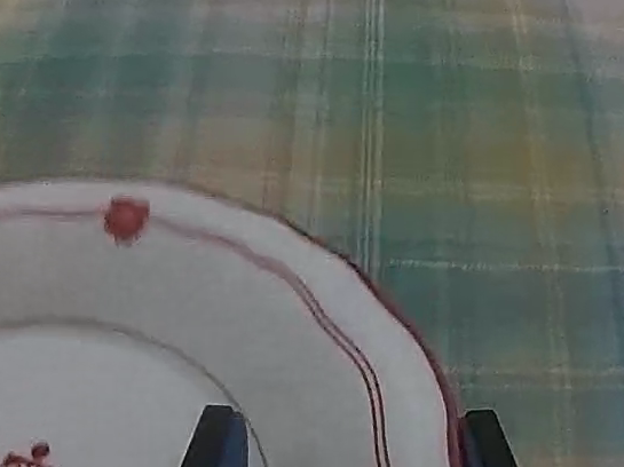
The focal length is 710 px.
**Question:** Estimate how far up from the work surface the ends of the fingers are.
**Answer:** 0.037 m

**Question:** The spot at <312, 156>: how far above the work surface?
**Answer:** 0.000 m

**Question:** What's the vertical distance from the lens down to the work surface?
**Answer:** 0.168 m

